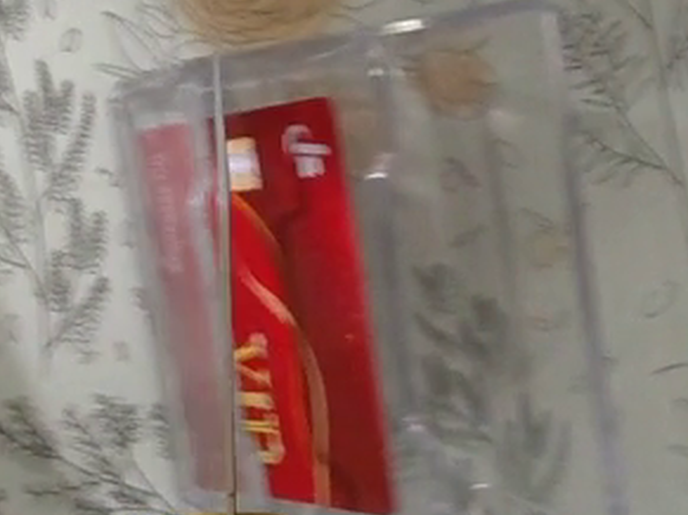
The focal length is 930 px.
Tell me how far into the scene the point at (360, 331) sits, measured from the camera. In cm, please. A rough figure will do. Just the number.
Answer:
18
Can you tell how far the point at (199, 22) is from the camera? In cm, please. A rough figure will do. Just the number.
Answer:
22
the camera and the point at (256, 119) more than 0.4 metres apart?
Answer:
no
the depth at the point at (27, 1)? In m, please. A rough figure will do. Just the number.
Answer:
0.21
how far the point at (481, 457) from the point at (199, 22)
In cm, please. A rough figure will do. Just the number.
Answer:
13
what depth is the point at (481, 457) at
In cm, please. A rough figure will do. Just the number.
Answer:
24
